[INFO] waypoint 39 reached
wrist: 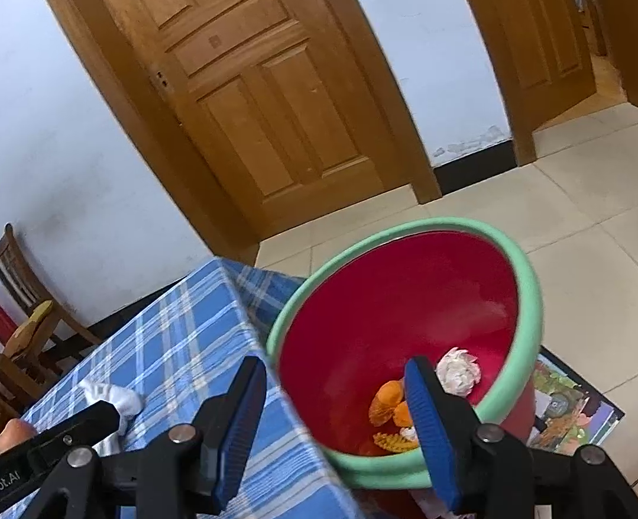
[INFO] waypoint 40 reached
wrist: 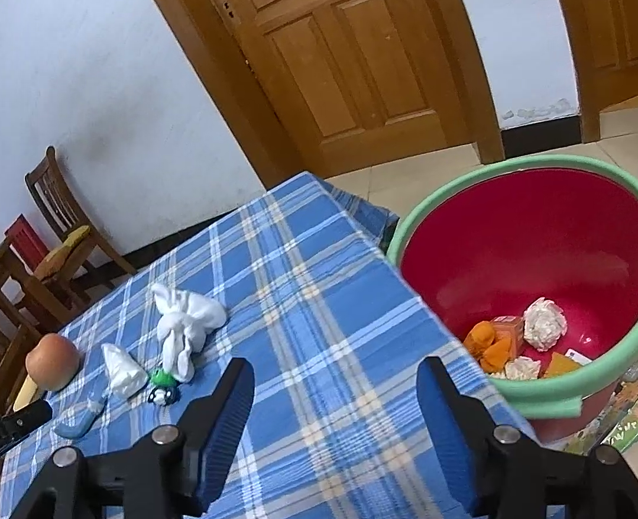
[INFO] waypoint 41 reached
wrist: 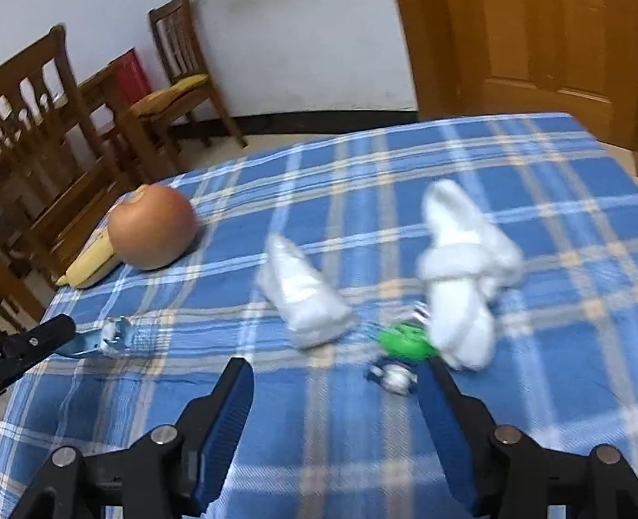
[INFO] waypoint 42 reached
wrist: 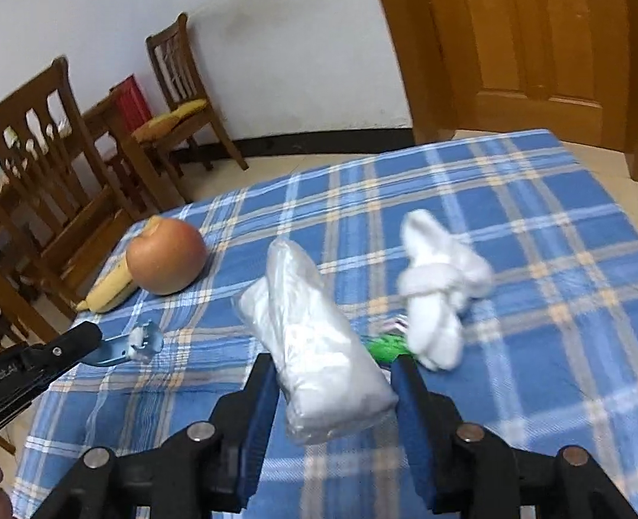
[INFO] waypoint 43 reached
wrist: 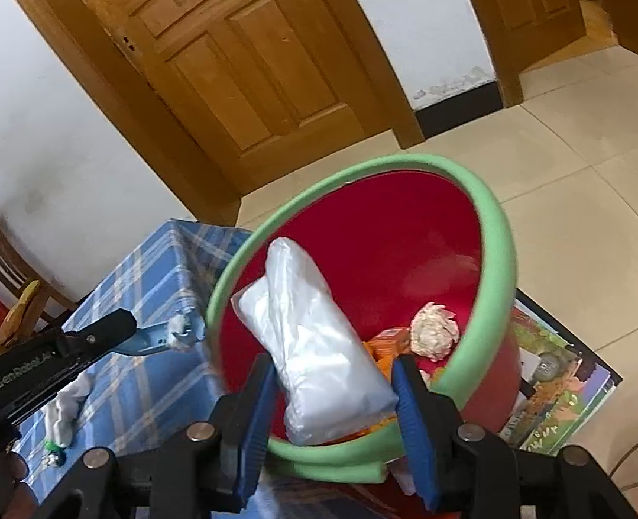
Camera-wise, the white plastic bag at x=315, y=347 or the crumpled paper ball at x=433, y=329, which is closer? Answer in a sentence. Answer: Looking at the white plastic bag at x=315, y=347 and the crumpled paper ball at x=433, y=329, what sits nearer the lens is the white plastic bag.
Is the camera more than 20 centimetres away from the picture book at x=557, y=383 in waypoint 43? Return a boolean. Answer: true
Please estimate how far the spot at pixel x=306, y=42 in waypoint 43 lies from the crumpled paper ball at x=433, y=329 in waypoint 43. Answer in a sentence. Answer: In the real scene, the spot at pixel x=306, y=42 in waypoint 43 and the crumpled paper ball at x=433, y=329 in waypoint 43 are separated by 125.0 centimetres, point to point.
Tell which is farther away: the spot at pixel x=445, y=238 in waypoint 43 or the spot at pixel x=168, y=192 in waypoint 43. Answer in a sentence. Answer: Comparing how far the spot at pixel x=445, y=238 in waypoint 43 and the spot at pixel x=168, y=192 in waypoint 43 are from the camera, the farther is the spot at pixel x=168, y=192 in waypoint 43.
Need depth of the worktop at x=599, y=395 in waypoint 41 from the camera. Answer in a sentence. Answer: Measured from the camera, the worktop at x=599, y=395 in waypoint 41 is 12.2 centimetres away.
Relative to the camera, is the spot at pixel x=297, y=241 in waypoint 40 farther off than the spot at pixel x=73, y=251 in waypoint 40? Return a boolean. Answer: false
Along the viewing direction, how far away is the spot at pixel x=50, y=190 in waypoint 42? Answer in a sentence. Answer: Seen from the camera, the spot at pixel x=50, y=190 in waypoint 42 lies at a depth of 79.7 centimetres.
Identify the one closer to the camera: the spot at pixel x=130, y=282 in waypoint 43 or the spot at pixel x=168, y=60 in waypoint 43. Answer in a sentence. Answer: Looking at the spot at pixel x=130, y=282 in waypoint 43 and the spot at pixel x=168, y=60 in waypoint 43, the camera sits closer to the spot at pixel x=130, y=282 in waypoint 43.
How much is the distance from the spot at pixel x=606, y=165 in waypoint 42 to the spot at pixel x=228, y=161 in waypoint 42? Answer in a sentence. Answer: Between the spot at pixel x=606, y=165 in waypoint 42 and the spot at pixel x=228, y=161 in waypoint 42, the distance is 196.7 centimetres.
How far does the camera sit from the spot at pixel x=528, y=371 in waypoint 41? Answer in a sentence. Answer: The depth of the spot at pixel x=528, y=371 in waypoint 41 is 14.5 centimetres.
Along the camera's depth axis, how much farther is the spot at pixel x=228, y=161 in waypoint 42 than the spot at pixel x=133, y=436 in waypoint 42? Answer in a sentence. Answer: From the camera, the spot at pixel x=228, y=161 in waypoint 42 is more distant than the spot at pixel x=133, y=436 in waypoint 42 by 188.0 centimetres.
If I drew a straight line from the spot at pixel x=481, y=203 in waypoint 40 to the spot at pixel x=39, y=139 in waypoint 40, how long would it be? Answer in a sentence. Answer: The Euclidean distance from the spot at pixel x=481, y=203 in waypoint 40 to the spot at pixel x=39, y=139 in waypoint 40 measures 210.2 centimetres.
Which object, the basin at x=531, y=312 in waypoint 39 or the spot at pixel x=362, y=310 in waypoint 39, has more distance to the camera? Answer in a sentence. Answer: Of the two, the basin at x=531, y=312 in waypoint 39 and the spot at pixel x=362, y=310 in waypoint 39, the farther is the spot at pixel x=362, y=310 in waypoint 39.
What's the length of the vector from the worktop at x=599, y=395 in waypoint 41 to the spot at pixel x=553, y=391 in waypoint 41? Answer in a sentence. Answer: The worktop at x=599, y=395 in waypoint 41 and the spot at pixel x=553, y=391 in waypoint 41 are 2.5 centimetres apart.
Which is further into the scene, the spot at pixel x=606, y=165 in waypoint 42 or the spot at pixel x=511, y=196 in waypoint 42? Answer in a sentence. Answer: Comparing how far the spot at pixel x=606, y=165 in waypoint 42 and the spot at pixel x=511, y=196 in waypoint 42 are from the camera, the farther is the spot at pixel x=606, y=165 in waypoint 42.
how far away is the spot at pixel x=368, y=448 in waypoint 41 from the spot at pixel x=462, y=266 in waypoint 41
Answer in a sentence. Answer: Taking depth into account, the spot at pixel x=462, y=266 in waypoint 41 and the spot at pixel x=368, y=448 in waypoint 41 are 9.2 centimetres apart.
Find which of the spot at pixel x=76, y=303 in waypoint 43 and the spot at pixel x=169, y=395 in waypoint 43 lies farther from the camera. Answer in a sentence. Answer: Of the spot at pixel x=76, y=303 in waypoint 43 and the spot at pixel x=169, y=395 in waypoint 43, the one with the larger depth is the spot at pixel x=76, y=303 in waypoint 43.
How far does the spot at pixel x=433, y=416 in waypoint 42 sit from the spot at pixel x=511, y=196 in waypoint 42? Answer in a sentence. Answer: Measured in 3D, the distance from the spot at pixel x=511, y=196 in waypoint 42 to the spot at pixel x=433, y=416 in waypoint 42 is 25.1 centimetres.
